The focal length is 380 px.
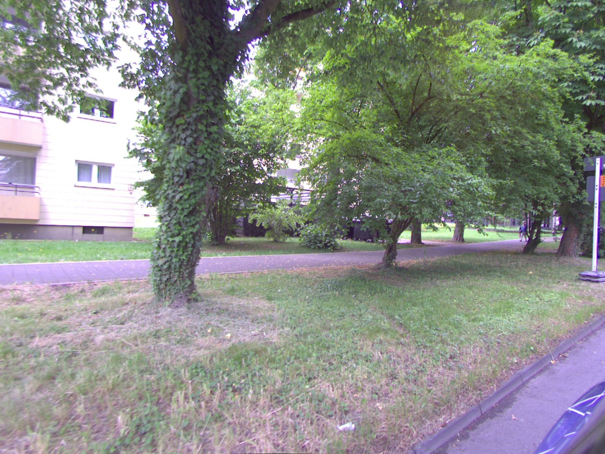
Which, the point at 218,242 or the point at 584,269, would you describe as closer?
the point at 584,269

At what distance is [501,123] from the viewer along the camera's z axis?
943 cm

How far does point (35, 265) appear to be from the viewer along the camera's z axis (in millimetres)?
7703

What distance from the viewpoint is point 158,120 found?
4047mm

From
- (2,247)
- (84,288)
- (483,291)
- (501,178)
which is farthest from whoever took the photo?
(2,247)

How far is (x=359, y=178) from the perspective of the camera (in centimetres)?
681

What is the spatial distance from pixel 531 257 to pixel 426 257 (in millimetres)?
4190

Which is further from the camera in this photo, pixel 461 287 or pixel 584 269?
pixel 584 269

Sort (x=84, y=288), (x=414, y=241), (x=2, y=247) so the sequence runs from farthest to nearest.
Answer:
(x=414, y=241), (x=2, y=247), (x=84, y=288)

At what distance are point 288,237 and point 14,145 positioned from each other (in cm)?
1173

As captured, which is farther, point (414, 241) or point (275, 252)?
point (414, 241)

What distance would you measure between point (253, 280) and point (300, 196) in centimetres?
236

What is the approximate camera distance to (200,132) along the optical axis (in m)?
3.94

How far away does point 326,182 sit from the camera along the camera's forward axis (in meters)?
7.35

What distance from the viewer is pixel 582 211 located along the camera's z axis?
13.6m

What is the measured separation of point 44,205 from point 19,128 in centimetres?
281

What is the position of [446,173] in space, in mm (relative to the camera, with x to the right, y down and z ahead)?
(2265, -818, 6069)

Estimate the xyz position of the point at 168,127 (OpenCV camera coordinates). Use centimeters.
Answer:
(-147, -104, 400)

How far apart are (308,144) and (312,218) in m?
2.05

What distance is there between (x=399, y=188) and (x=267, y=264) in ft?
15.0

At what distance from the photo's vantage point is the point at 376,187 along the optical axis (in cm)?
629

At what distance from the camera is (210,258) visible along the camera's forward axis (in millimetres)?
10240

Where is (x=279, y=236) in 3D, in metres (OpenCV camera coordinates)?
(-1.17, 0.46, 18.67)
